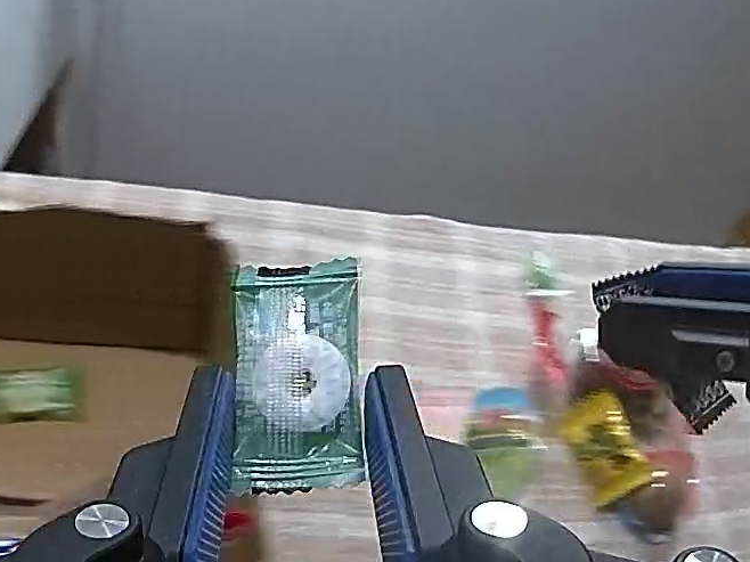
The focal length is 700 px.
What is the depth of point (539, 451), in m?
0.27
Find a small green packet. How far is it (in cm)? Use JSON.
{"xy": [42, 393], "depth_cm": 25.0}
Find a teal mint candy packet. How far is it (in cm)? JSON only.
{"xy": [296, 316], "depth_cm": 13.5}
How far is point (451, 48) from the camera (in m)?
0.77
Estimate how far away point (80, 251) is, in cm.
26.1
